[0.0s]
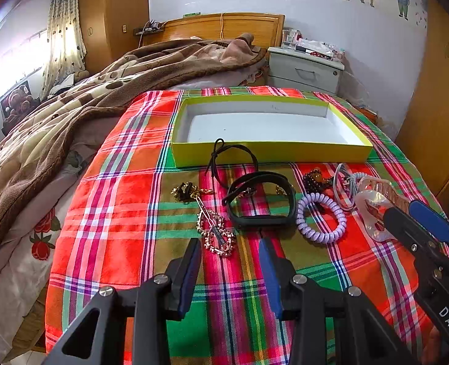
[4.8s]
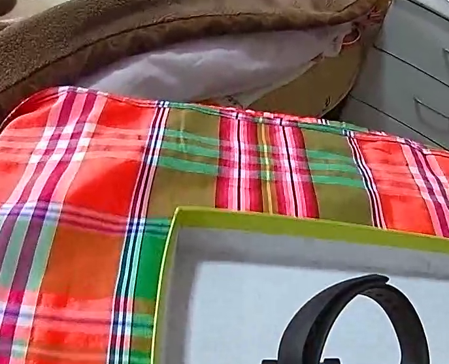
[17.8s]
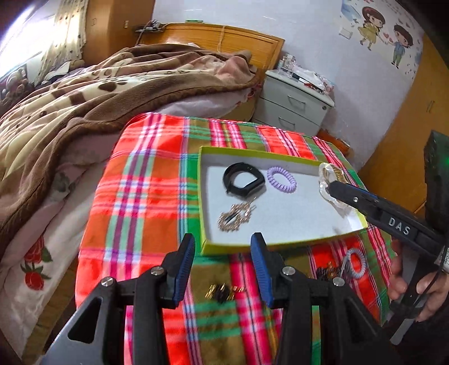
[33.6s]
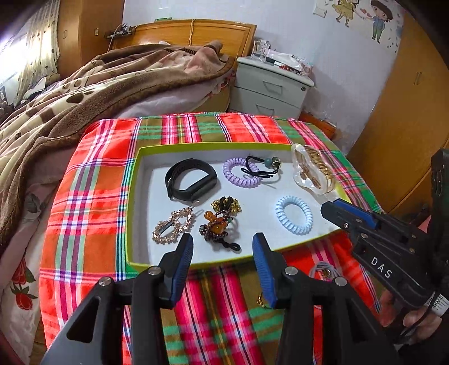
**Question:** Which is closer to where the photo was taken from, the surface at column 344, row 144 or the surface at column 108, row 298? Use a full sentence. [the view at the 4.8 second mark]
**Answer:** Of the surface at column 344, row 144 and the surface at column 108, row 298, the camera is closer to the surface at column 108, row 298.

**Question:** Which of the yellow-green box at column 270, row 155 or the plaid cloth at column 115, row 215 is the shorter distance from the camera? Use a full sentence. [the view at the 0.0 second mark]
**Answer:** Of the two, the yellow-green box at column 270, row 155 and the plaid cloth at column 115, row 215, the one nearest the camera is the plaid cloth.

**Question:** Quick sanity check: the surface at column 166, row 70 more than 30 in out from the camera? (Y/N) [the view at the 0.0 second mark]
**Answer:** N.

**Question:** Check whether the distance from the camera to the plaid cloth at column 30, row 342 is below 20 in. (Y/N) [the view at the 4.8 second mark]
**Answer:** Y.

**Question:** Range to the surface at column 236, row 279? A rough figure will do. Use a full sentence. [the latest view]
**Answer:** The camera sees the surface at column 236, row 279 at a depth of 6 in.

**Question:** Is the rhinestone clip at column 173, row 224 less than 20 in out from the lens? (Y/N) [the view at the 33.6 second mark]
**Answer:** Y.

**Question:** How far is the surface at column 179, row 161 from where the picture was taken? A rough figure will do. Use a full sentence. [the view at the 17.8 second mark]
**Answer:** The distance from the camera to the surface at column 179, row 161 is 10 in.

